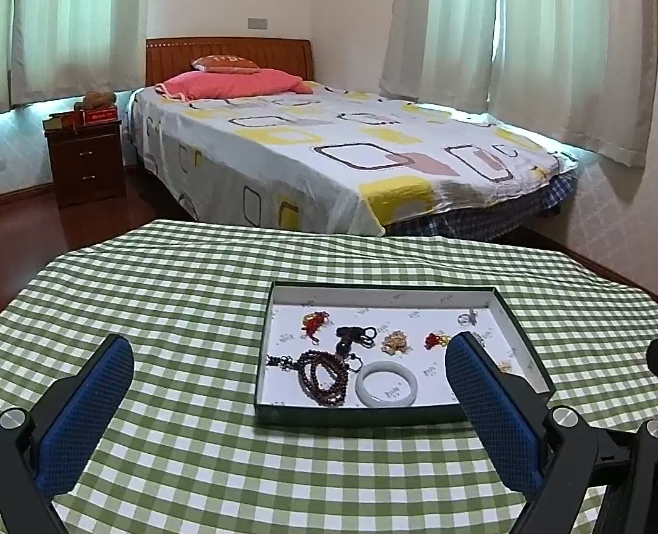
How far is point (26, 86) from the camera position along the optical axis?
4.948ft

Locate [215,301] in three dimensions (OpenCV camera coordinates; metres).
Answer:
(-0.159, 0.051, 0.519)

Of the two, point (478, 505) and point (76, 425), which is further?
point (478, 505)

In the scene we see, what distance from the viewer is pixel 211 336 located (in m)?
0.46

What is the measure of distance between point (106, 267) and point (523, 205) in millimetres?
1353

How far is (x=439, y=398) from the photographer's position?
402 mm

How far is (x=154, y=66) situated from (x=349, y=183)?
207.8 cm

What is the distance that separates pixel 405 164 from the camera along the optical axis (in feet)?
3.17

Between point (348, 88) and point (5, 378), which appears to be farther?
point (348, 88)

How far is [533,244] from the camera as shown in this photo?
6.141ft

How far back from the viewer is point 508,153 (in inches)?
54.32

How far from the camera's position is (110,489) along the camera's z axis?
25.8cm

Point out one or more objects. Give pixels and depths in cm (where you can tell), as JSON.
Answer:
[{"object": "checked tablecloth", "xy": [291, 512], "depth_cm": 27.7}, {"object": "tray", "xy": [434, 370], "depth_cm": 44.1}, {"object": "dark bead string", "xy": [324, 378]}]

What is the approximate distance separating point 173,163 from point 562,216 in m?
1.94

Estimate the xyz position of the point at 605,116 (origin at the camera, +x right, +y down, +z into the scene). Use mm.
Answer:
(1308, -641, 1312)

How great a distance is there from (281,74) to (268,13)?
73.7 centimetres

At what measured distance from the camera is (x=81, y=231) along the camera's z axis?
164.7cm

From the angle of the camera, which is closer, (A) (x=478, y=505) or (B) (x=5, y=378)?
(A) (x=478, y=505)
